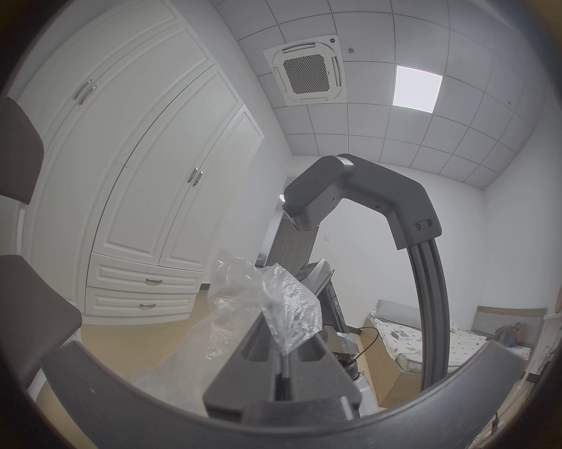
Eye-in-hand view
Which is farther from the spot the photo was taken from, point <234, 246> or point <407, 234>? point <234, 246>
Need depth of point <374, 257> from the camera. Measure in feet. No need to be exact. Number only. 7
Estimate the real-world distance between point <368, 312> and point <407, 234>. Measure in feet. No need to be exact. Number only. 8
What is the direct line distance between point <234, 246> and point <278, 166>, in feet? No need to be exact. Number only. 5
